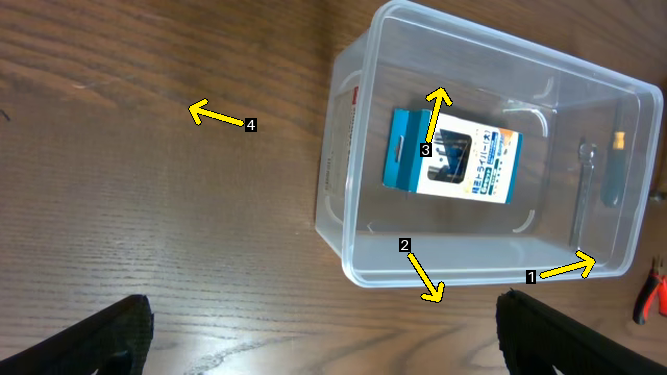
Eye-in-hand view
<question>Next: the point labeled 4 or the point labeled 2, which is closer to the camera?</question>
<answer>point labeled 4</answer>
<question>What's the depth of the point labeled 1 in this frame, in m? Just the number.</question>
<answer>0.353</answer>
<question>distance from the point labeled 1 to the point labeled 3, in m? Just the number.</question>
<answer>0.241</answer>
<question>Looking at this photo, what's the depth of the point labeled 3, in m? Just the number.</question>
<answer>0.343</answer>
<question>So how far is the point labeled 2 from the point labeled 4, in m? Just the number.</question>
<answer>0.314</answer>
